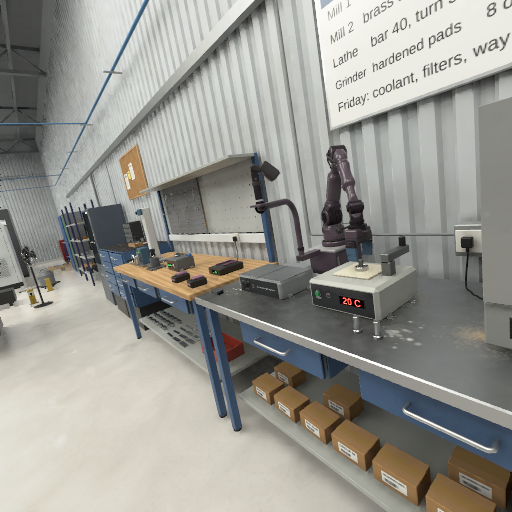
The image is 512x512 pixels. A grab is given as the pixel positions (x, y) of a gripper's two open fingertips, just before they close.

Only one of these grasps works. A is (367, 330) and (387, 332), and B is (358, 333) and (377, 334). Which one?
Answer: A

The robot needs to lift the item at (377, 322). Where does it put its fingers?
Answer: [[368, 331], [386, 331]]

